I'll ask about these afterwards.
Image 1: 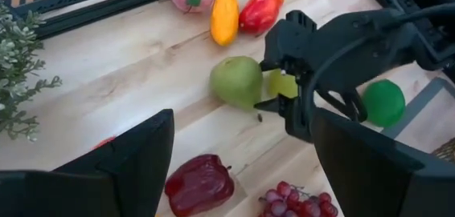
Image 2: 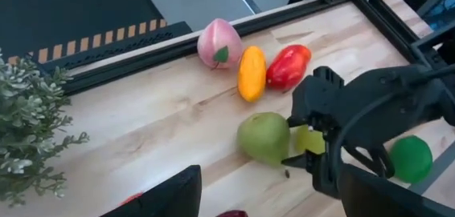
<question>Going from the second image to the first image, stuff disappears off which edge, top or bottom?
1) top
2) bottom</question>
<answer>1</answer>
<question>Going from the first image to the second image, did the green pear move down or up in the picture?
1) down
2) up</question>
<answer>1</answer>
